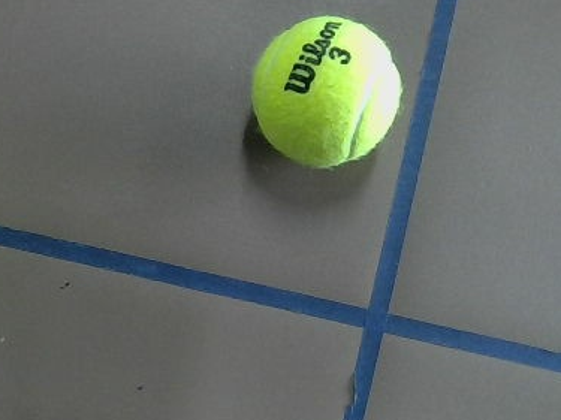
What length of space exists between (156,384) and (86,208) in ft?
0.321

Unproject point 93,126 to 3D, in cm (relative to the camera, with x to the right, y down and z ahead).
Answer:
(-9.7, -4.4, 36.0)

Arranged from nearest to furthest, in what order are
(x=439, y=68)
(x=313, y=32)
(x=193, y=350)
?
(x=313, y=32), (x=193, y=350), (x=439, y=68)

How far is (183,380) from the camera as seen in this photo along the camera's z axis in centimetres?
34.6

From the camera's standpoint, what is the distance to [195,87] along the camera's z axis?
1.198 ft

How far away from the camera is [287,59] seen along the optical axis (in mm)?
310

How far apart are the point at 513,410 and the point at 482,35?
196mm

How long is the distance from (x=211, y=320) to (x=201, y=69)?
131 mm

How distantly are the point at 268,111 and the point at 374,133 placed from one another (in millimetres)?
49

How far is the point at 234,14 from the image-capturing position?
0.371 m

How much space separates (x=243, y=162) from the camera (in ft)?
1.187

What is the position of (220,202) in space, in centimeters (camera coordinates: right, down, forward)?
(-3.1, -0.4, 35.8)

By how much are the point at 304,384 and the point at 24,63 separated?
8.72 inches

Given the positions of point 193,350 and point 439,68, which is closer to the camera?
point 193,350

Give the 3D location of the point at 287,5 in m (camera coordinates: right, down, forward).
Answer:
(0.004, -0.107, 0.373)

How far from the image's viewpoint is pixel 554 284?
36.3 cm

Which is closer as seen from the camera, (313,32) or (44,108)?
(313,32)

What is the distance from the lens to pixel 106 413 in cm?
34.2

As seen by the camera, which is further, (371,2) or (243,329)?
(371,2)

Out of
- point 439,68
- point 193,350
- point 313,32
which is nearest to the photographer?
point 313,32

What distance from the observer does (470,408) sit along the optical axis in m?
0.353

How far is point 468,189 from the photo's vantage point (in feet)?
1.203
